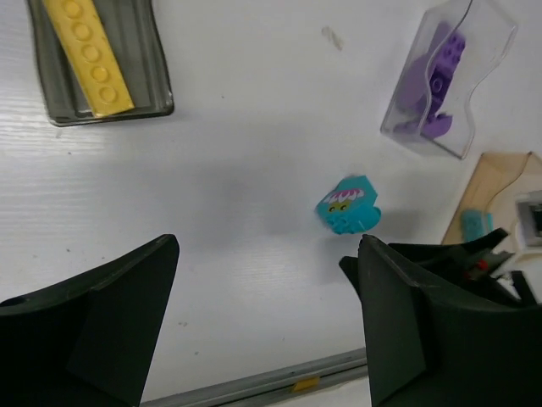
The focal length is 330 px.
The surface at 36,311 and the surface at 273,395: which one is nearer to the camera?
The surface at 36,311.
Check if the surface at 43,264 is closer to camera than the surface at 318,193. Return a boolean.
True
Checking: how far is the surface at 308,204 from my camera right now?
Approximately 37.6 cm.
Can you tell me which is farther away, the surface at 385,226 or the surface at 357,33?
The surface at 385,226.
